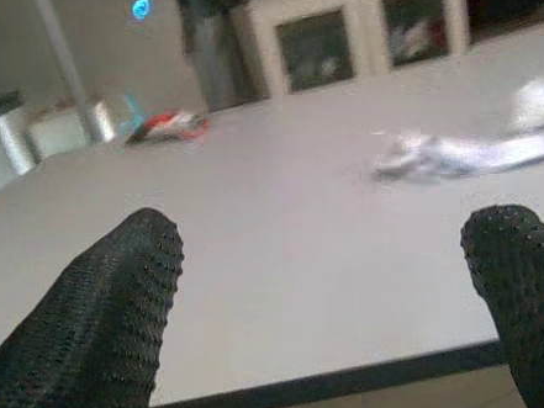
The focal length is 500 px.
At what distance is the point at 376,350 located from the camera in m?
0.22

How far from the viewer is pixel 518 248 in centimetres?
8.4

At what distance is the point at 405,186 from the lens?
14.95 inches

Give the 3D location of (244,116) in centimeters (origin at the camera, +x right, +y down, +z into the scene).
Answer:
(-4.2, -13.9, 78.9)

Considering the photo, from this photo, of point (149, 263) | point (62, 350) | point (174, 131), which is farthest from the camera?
point (174, 131)

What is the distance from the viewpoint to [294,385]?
0.755 ft

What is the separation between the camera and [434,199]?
349 mm

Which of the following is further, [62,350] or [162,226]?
[162,226]

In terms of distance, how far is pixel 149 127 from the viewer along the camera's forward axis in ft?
2.56

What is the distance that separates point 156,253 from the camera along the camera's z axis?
91 millimetres

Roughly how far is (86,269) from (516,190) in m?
0.32

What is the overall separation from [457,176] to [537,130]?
0.10 metres

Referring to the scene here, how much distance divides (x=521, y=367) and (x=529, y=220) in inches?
1.01

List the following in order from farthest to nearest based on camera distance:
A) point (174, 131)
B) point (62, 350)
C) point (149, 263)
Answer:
point (174, 131) → point (149, 263) → point (62, 350)

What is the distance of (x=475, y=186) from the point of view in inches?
13.80

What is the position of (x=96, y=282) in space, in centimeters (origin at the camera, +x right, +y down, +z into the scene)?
(-2.5, 1.1, 7.1)

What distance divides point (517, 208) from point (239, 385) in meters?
0.17

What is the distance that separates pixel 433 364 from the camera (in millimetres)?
217

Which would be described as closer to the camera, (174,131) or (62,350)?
(62,350)

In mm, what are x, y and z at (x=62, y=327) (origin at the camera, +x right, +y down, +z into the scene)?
(-27, 16, 65)
